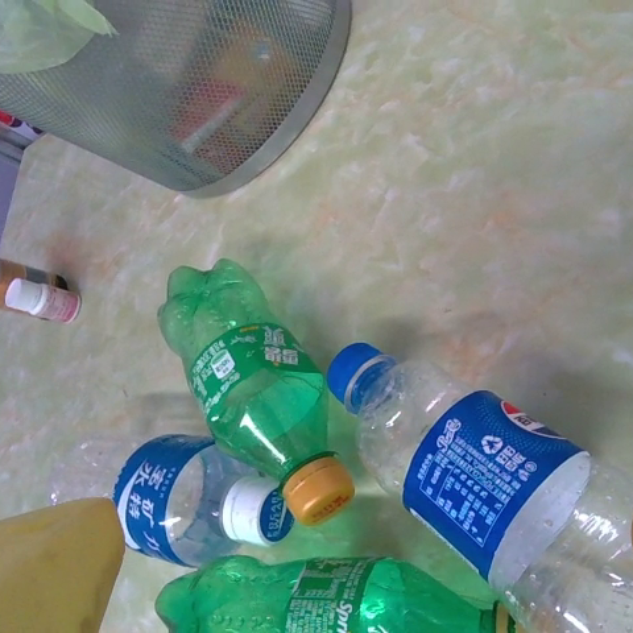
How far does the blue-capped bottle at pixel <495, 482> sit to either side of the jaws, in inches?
1.6in right
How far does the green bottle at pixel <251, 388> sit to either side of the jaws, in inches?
2.1in left
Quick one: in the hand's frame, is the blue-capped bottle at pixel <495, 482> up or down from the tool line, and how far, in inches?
1.8in down
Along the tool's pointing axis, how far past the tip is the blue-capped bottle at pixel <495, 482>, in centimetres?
5.8cm
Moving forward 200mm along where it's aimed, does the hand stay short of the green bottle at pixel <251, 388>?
nope
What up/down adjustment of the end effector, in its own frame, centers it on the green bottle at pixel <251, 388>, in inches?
2.2in down
